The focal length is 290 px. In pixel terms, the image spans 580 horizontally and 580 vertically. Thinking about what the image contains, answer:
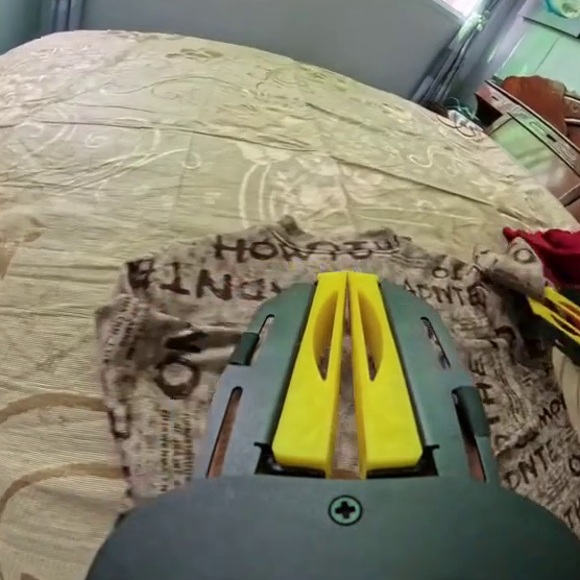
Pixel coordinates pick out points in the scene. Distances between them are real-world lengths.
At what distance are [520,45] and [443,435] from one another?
2685 millimetres

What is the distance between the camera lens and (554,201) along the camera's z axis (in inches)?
35.09

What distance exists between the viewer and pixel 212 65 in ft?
2.513

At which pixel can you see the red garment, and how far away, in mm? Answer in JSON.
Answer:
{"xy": [576, 254], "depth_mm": 453}

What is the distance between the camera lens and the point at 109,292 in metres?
0.272

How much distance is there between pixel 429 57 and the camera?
1655 millimetres

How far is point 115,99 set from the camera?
0.495m

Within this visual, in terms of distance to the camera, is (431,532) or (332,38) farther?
(332,38)

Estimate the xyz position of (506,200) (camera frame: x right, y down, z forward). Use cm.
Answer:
(76.6, -32.5, 83.0)

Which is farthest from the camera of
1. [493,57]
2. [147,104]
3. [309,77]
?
[493,57]

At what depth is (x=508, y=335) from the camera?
370 millimetres

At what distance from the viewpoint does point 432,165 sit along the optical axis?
0.740m

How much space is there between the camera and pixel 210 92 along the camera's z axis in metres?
0.619

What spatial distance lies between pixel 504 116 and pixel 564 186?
674 mm

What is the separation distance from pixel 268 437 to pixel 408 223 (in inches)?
20.32

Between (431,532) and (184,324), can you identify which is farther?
(184,324)

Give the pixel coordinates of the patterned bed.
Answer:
(49, 168)

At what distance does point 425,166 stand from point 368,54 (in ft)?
5.435

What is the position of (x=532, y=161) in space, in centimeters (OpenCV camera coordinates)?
(121.5, -67.2, 106.7)
